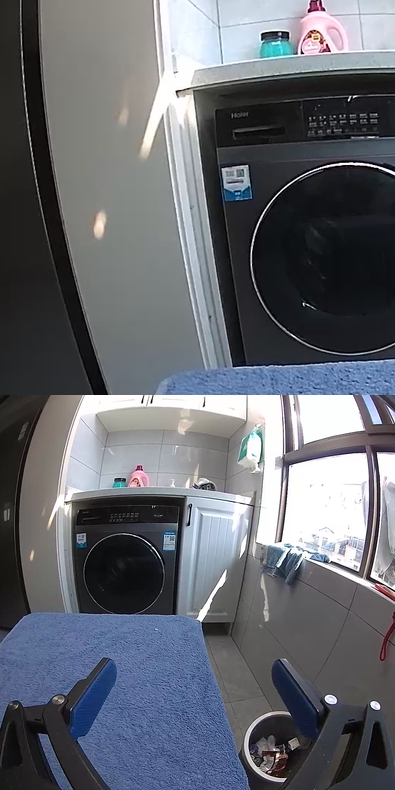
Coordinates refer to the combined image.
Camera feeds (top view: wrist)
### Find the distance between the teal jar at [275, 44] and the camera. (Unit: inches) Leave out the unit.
57.5

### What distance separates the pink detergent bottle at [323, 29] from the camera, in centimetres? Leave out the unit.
141.3

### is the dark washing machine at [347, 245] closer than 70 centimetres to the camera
nope

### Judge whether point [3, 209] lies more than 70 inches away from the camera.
nope

